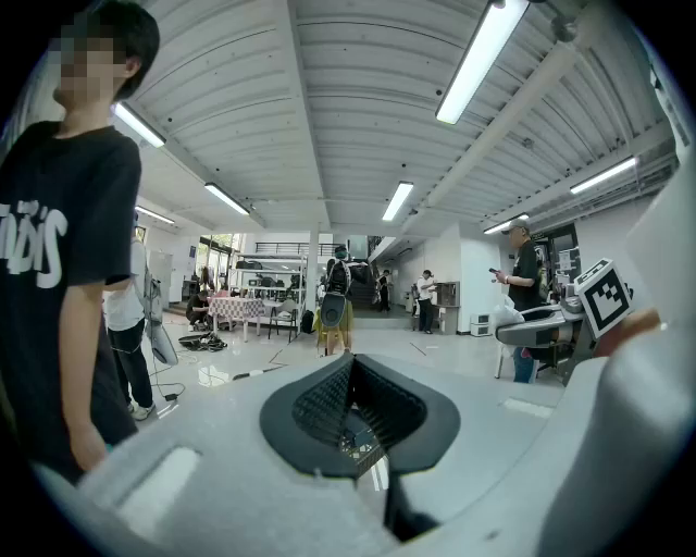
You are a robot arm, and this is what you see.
[INFO] closer one (the point at column 218, row 182, the point at column 421, row 141): The point at column 421, row 141
[INFO] direct distance the point at column 218, row 182–the point at column 245, row 342: 2.8 metres
[INFO] the point at column 383, row 240 depth from viewpoint: 5.0 metres
[INFO] measured depth of the point at column 377, row 226: 4.3 metres
[INFO] direct distance the point at column 421, row 141–the point at column 423, row 257: 3.9 metres
[INFO] farther object (the point at column 423, row 257 | the point at column 303, row 165): The point at column 423, row 257
[INFO] the point at column 245, row 342 range from camera: 2.5 metres
